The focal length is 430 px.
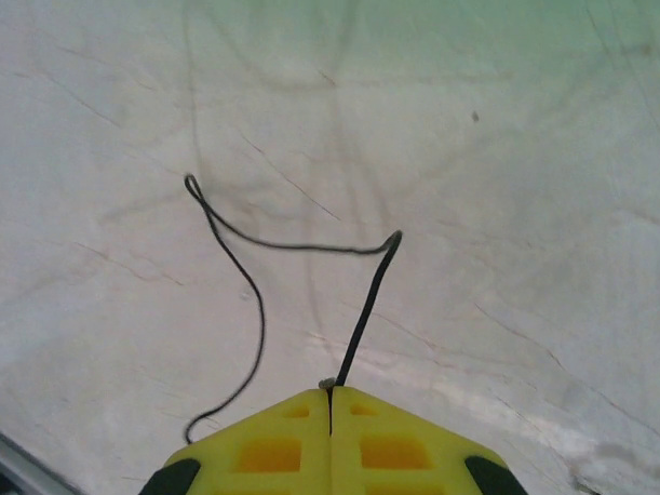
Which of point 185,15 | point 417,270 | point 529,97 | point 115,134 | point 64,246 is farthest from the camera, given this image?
point 64,246

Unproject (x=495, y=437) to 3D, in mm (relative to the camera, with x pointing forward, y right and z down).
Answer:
(151, 59, 68)

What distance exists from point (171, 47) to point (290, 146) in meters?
0.075

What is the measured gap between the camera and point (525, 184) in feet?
0.452

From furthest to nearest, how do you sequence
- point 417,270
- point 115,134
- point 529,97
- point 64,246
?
point 64,246
point 115,134
point 417,270
point 529,97

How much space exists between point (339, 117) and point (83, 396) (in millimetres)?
214

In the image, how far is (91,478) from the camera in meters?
0.246

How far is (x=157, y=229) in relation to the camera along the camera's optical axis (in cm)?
20.2

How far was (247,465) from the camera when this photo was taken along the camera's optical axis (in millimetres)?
72

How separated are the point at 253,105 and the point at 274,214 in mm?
45

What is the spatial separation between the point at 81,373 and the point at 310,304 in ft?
0.513

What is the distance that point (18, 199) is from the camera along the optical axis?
24.2cm

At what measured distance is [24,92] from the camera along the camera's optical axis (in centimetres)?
22.9

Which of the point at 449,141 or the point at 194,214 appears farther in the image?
the point at 194,214

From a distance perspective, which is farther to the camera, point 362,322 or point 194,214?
point 194,214

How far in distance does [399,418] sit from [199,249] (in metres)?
0.142

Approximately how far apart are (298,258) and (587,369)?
0.356ft

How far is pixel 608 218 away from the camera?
5.10 inches

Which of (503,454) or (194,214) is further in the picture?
(194,214)

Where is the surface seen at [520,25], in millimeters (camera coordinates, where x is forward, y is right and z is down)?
(133, 59, -69)

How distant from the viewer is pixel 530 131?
0.135 m

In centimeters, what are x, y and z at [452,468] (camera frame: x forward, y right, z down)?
(6.0, 1.7, 3.2)

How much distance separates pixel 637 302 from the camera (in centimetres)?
12.9
